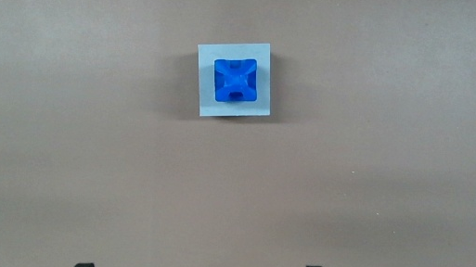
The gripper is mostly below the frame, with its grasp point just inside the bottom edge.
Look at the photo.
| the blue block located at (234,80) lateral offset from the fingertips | 1.5 cm right |
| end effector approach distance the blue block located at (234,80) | 29.3 cm |
